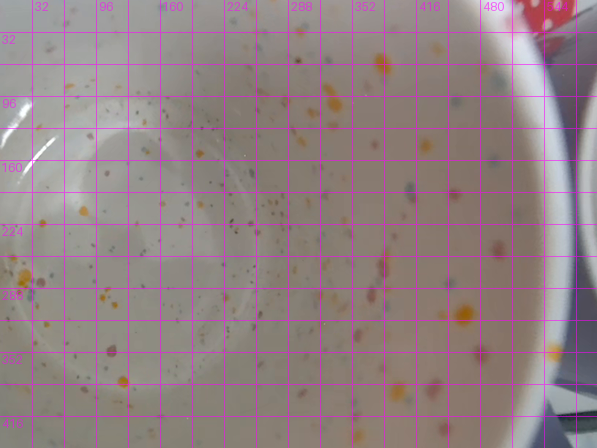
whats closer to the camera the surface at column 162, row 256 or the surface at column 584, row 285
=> The surface at column 584, row 285.
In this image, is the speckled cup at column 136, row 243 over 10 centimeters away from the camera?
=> yes
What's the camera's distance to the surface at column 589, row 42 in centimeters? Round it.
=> Depth: 11 centimeters.
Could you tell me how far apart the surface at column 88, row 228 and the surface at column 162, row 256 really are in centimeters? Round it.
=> They're about 2 centimeters apart.
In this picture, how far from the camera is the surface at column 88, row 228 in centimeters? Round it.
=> 13 centimeters from the camera.
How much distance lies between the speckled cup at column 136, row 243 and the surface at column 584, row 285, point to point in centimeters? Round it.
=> Approximately 10 centimeters.
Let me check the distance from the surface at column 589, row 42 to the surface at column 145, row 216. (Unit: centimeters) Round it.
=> I get 10 centimeters.
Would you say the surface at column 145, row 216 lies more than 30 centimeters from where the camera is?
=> no
